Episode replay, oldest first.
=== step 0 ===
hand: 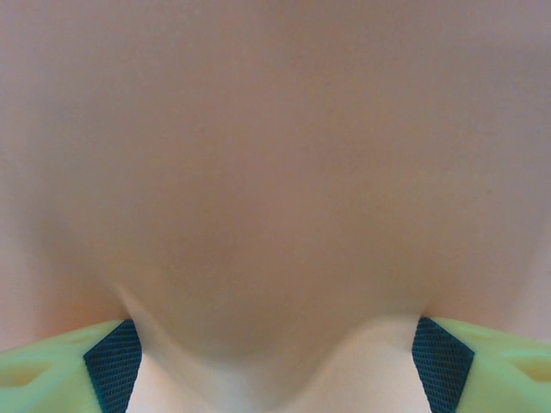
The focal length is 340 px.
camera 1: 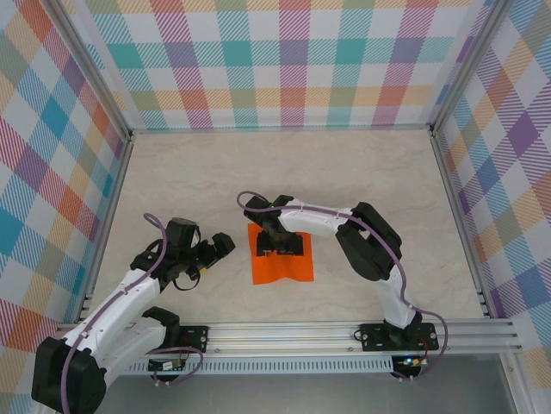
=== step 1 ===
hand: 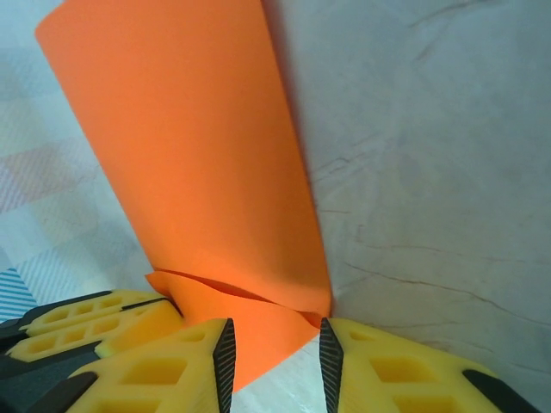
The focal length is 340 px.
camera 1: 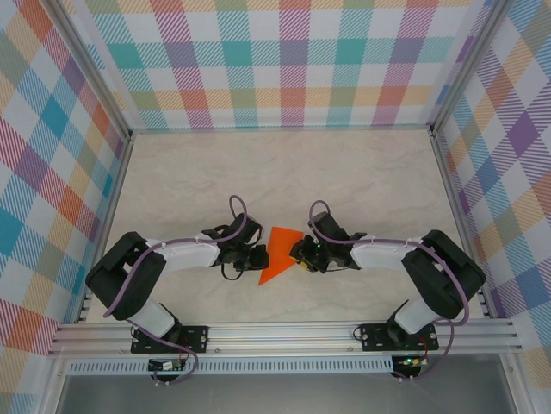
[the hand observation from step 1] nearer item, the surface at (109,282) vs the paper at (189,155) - the paper at (189,155)
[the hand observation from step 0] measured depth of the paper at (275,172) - 71 mm
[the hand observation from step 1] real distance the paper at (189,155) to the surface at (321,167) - 44 mm
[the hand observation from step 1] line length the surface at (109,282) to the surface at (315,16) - 213 mm
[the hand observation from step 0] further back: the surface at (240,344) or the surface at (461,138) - the surface at (240,344)
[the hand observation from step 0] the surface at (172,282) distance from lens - 83 mm
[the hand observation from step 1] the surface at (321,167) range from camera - 75 mm
